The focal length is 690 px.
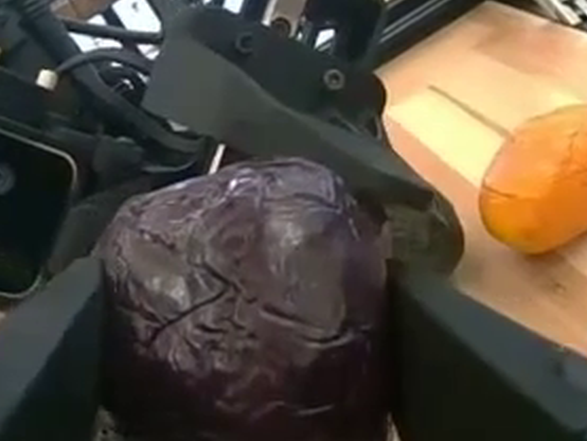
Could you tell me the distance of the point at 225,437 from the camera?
9.4cm

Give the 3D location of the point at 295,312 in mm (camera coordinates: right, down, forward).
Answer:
(0, 12, 95)

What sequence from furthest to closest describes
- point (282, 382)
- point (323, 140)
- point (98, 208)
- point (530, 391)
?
1. point (98, 208)
2. point (323, 140)
3. point (282, 382)
4. point (530, 391)

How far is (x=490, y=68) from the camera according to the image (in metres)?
0.546

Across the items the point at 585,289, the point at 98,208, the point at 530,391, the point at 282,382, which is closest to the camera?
the point at 530,391

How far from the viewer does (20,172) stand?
6.98 inches

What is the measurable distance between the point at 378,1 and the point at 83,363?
0.439ft

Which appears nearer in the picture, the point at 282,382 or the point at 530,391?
the point at 530,391

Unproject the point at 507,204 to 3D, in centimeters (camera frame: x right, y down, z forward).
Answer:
(10.4, -0.9, 36.1)

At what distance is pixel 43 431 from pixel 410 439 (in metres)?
0.051

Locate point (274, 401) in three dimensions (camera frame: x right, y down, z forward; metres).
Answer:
(-0.003, 0.024, 0.093)

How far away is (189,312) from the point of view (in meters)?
0.094

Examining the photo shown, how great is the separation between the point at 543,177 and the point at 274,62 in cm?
22.1

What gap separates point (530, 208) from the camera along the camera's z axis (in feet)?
1.175

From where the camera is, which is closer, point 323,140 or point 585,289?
point 323,140

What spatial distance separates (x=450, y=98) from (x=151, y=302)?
18.77 inches

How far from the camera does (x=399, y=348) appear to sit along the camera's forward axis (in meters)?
0.102

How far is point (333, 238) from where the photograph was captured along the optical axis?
10.0 centimetres

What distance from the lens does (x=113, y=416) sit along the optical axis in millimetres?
100

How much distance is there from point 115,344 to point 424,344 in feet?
0.138

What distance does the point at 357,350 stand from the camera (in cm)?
9.7
